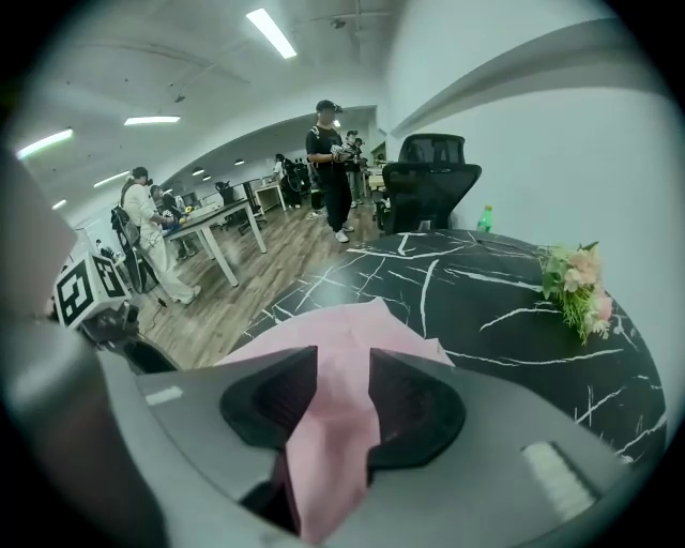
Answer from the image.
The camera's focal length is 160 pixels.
Along the camera's viewing axis, how much farther is point (249,226) than point (305,275)?
Options: 0.75 metres | 1.49 metres | 2.97 metres | 0.38 metres
2.97 metres
Between point (384,265) and point (294,363), which is nearer the lens?
Options: point (294,363) | point (384,265)
point (294,363)
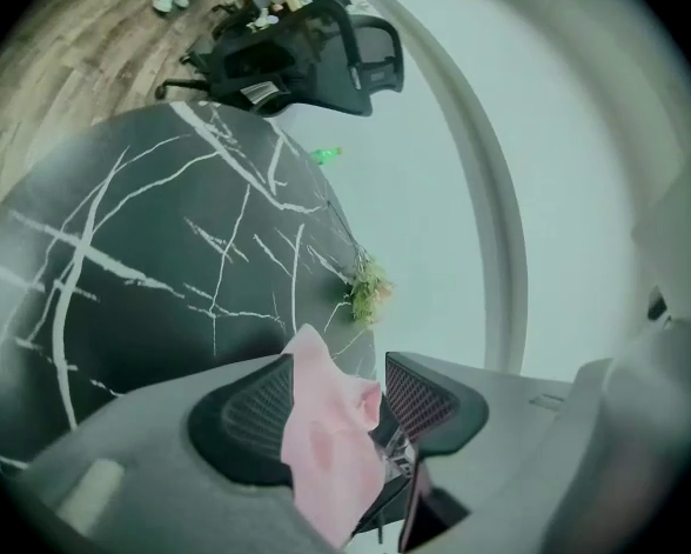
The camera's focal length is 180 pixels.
Along the camera's viewing axis, how much farther is point (321,140) than point (315,248)?
Options: 0.31 metres | 0.63 metres
0.63 metres
Between point (491,362) and point (288,369), which is nearer the lens?
Options: point (491,362) | point (288,369)
point (288,369)
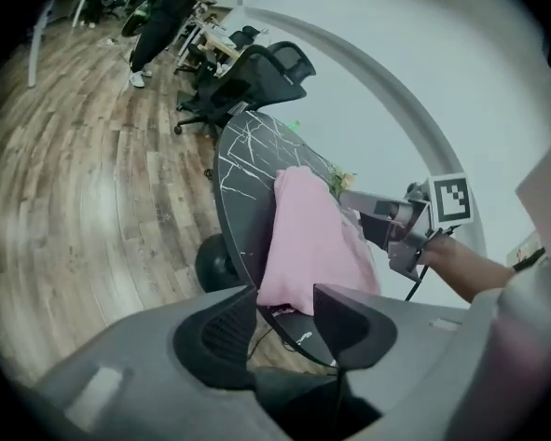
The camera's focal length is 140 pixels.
Along the camera's viewing axis, how much farther is point (159,165) than point (232,182)?
Options: 0.30 metres | 1.18 metres | 0.60 metres
0.60 metres
Between point (232,295) and point (292,95), which is nearer the lens?
Options: point (232,295) | point (292,95)
point (232,295)
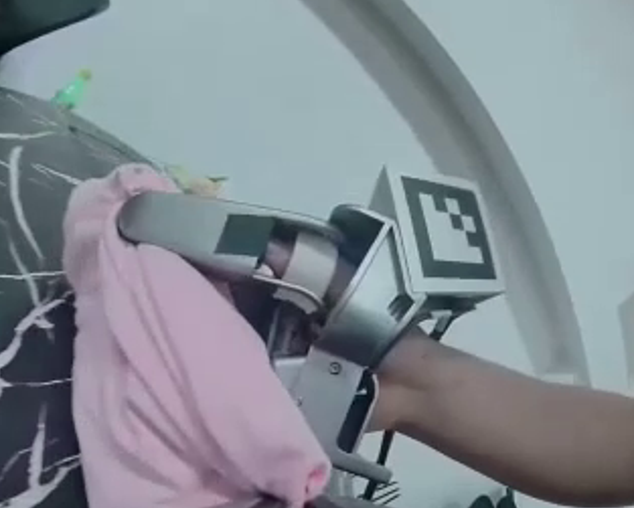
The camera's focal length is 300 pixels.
Along the camera's viewing axis, how much farther is point (507,351) than point (450,302)?
Options: 0.30 metres | 0.93 metres | 0.17 metres | 0.53 metres
0.93 metres
Between point (33,241) and point (35,454), which is nearer the lens?
Options: point (35,454) | point (33,241)
point (35,454)
